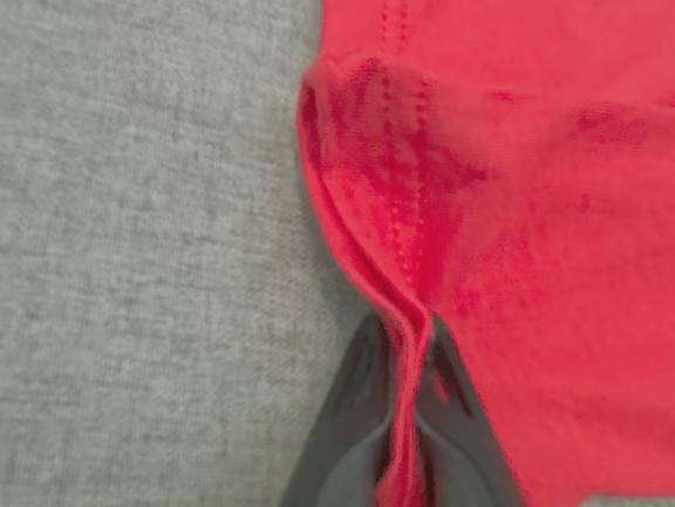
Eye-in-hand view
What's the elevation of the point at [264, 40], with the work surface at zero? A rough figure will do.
Measured up from the work surface, the point at [264, 40] is at 0 centimeters.
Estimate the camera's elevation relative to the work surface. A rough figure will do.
The lens's height over the work surface is 9 centimeters.
